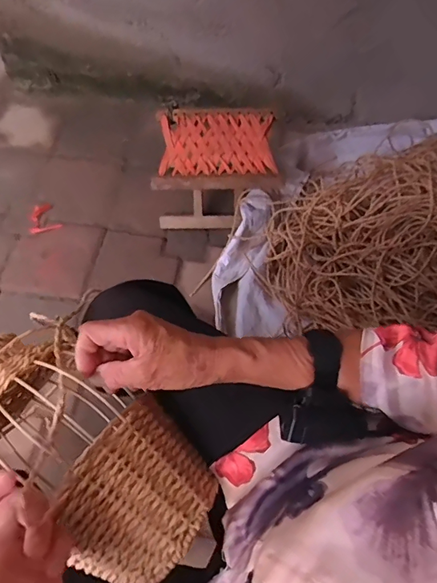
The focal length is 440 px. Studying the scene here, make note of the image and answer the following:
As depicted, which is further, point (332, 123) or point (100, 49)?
point (332, 123)

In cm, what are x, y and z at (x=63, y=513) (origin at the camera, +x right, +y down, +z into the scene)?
(-12.0, 17.2, 34.3)

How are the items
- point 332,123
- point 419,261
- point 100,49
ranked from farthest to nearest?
point 332,123 > point 100,49 > point 419,261

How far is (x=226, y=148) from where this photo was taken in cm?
99.3

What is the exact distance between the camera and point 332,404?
0.39 metres

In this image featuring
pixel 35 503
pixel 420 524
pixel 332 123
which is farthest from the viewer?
pixel 332 123

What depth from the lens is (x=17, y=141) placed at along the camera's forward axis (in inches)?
49.47

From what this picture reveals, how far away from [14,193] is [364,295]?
0.92m

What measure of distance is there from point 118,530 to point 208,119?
89.9 cm

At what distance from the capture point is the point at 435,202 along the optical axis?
3.035 feet

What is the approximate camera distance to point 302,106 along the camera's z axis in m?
1.26

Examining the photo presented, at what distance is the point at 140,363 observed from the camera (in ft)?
1.21

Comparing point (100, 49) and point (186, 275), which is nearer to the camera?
point (186, 275)

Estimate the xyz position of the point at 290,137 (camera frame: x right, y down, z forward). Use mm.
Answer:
(208, -447, 1286)

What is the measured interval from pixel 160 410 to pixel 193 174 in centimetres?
64.6

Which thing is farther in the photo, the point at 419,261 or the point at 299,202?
the point at 299,202

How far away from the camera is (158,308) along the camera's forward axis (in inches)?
20.15

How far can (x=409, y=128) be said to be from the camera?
1.24 m

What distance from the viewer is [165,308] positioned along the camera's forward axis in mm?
514

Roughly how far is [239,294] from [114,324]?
2.131 feet

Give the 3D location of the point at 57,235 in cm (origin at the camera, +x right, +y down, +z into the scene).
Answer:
(-39.8, -13.7, 109.1)

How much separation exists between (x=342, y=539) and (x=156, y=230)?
96.4 centimetres

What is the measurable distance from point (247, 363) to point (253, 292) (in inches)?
24.74
